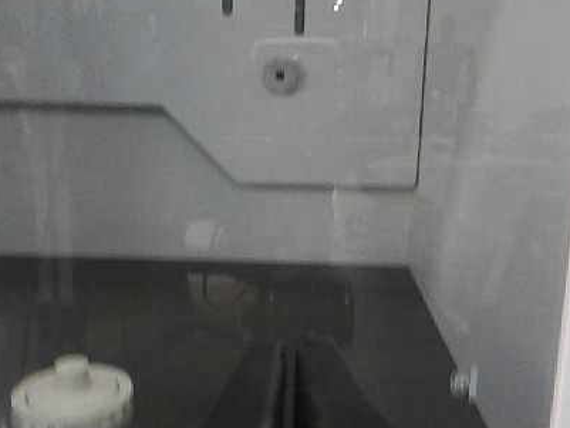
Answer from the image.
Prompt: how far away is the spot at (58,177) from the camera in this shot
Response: Roughly 103.3 cm

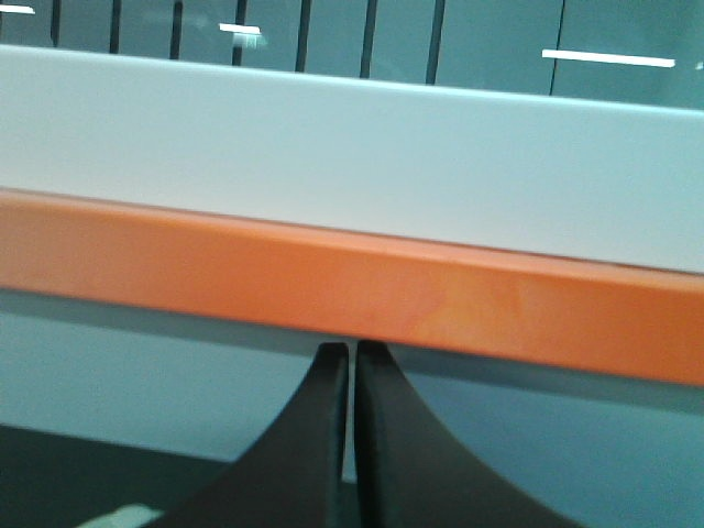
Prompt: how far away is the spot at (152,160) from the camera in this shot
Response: Roughly 11.0 cm

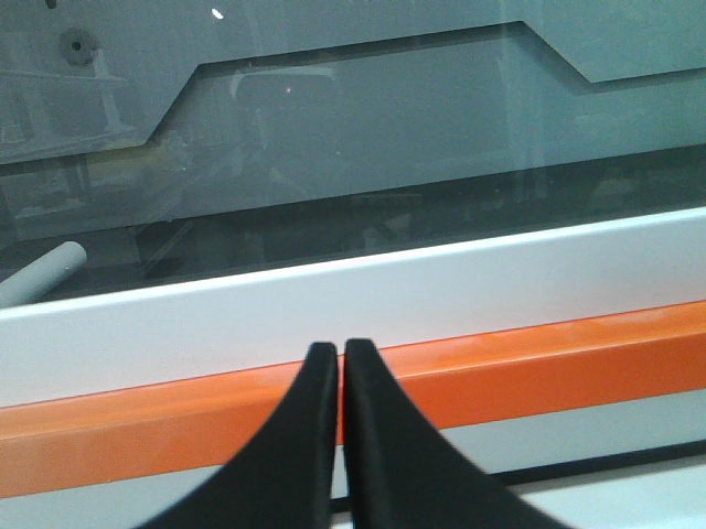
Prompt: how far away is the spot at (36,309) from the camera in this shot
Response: Roughly 19.1 cm

